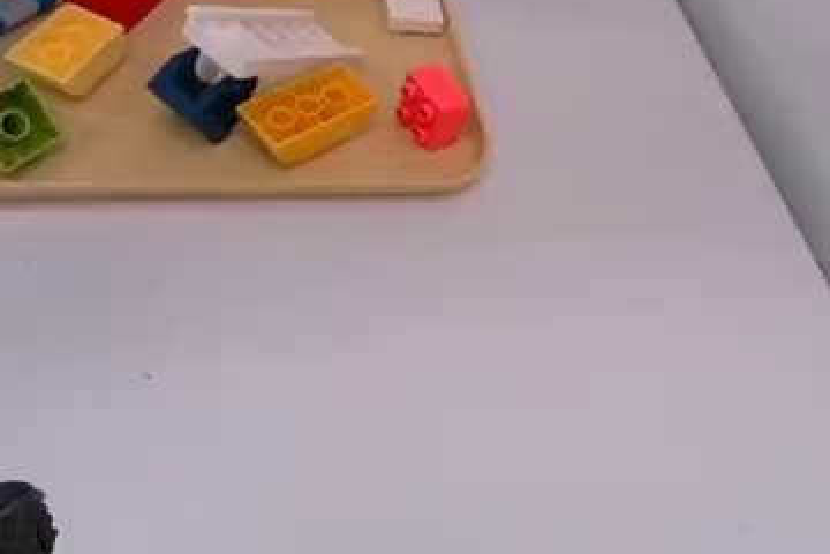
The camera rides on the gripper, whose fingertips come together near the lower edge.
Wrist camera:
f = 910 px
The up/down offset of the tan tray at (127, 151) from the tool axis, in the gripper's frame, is 9 cm down.
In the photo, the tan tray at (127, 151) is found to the left of the gripper.
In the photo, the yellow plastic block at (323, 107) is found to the left of the gripper.
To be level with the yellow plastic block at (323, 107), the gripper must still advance 36 cm.
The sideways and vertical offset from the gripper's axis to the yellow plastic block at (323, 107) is 8 cm left and 8 cm down.
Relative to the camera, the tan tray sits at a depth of 43 cm.
